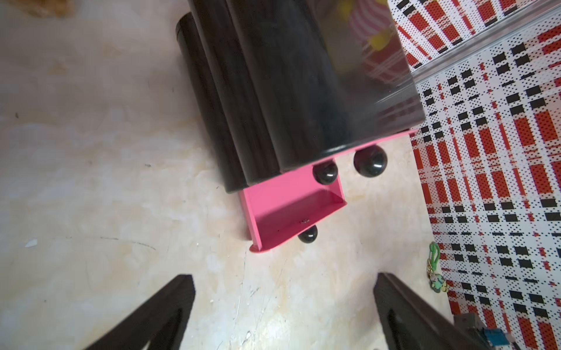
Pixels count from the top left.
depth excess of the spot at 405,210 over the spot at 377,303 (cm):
42
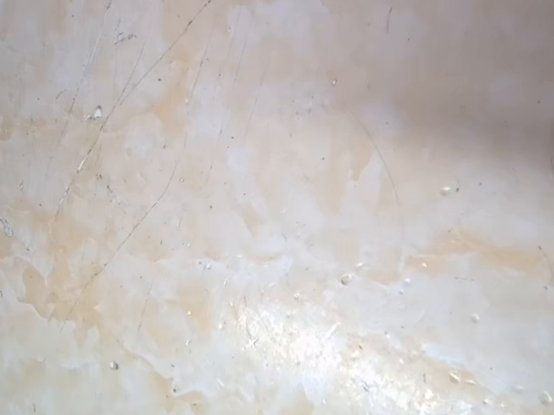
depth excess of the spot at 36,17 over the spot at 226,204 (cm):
6
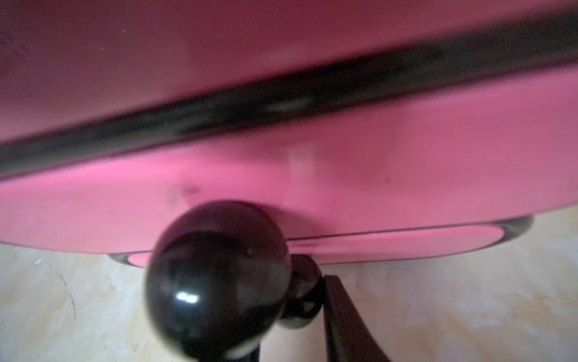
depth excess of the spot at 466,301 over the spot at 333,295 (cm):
2
